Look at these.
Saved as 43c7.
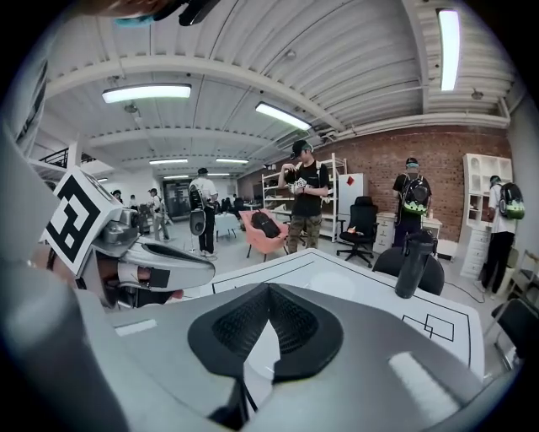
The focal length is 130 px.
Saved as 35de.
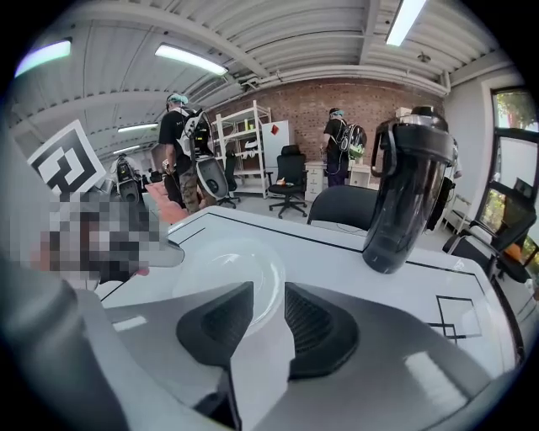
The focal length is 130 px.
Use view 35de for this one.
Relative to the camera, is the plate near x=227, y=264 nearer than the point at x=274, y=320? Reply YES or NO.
NO
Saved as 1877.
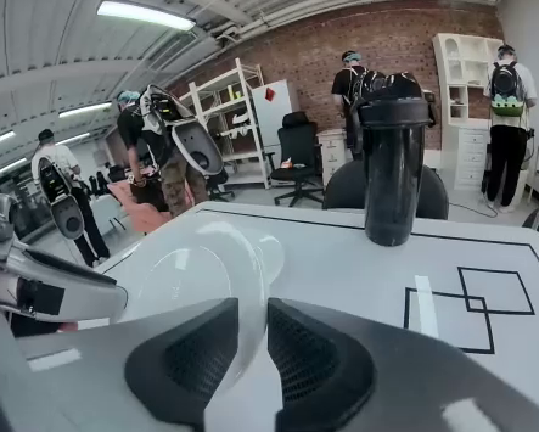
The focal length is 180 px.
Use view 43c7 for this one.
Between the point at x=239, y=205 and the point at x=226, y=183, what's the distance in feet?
4
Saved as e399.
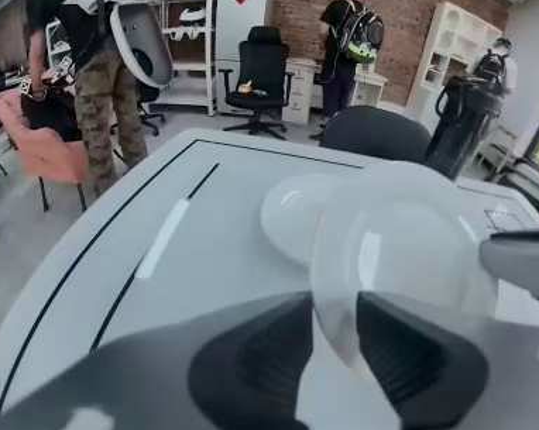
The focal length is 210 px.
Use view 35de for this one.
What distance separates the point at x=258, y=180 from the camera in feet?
10
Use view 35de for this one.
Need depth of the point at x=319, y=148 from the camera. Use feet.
8
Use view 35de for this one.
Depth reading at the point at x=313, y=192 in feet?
8
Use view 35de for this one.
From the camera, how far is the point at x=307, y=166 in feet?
7
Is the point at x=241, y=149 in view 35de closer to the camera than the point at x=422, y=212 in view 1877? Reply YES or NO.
NO
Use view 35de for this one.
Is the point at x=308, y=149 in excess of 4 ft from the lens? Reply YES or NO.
YES
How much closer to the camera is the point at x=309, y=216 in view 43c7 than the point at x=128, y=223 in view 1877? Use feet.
4
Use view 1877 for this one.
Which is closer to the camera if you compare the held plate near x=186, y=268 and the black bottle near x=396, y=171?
held plate
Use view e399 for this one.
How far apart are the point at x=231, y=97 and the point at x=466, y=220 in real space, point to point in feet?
6
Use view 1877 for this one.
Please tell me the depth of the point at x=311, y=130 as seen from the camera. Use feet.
7
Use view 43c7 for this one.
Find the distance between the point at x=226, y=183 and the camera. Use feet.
19
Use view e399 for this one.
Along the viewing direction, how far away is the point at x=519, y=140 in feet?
4
